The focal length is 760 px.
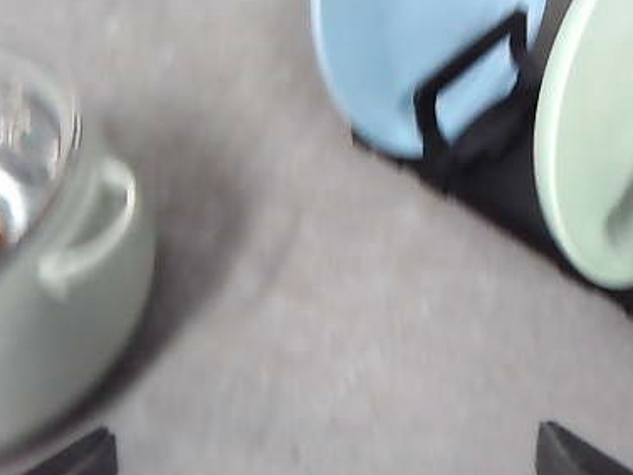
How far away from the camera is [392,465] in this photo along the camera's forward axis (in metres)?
0.413

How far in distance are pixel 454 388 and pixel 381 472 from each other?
0.066 metres

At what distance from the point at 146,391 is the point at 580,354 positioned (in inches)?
10.34

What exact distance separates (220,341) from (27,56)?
0.695 feet

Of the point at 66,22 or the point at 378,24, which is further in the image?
the point at 66,22

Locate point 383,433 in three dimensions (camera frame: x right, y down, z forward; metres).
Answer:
(0.038, 0.111, 0.426)

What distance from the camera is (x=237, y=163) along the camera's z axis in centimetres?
58.7

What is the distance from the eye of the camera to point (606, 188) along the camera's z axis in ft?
1.410

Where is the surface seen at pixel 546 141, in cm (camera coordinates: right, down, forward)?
(10.9, -4.5, 36.1)

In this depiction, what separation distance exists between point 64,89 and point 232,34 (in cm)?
26.5

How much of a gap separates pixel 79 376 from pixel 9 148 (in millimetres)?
178

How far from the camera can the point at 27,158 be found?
0.519 m

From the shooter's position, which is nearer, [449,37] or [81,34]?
[449,37]

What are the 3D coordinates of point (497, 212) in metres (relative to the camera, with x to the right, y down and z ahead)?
(0.118, -0.016, 0.491)

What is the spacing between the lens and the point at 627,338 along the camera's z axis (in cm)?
43.9

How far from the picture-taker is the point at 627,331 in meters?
0.441

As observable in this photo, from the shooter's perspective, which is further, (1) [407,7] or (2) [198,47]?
(2) [198,47]

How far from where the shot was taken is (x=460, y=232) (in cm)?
50.8

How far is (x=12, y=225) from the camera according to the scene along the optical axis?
0.527 metres

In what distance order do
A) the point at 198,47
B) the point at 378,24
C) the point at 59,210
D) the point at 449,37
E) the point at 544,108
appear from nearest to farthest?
the point at 544,108 < the point at 59,210 < the point at 378,24 < the point at 449,37 < the point at 198,47

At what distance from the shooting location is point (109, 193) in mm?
430

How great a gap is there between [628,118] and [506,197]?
0.339 ft

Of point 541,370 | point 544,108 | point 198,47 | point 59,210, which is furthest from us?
point 198,47
